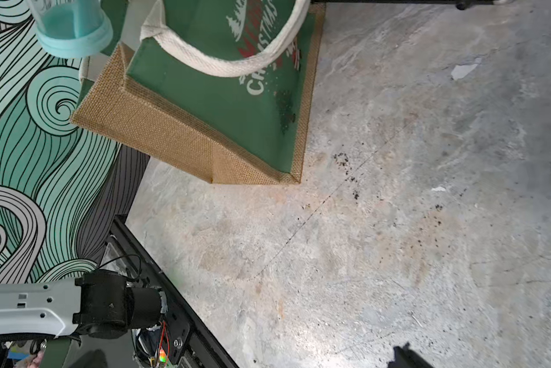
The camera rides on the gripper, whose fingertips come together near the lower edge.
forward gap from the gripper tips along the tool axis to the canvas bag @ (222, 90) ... 25.3 centimetres
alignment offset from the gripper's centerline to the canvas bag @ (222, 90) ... 2.0 centimetres left, 4.6 centimetres up
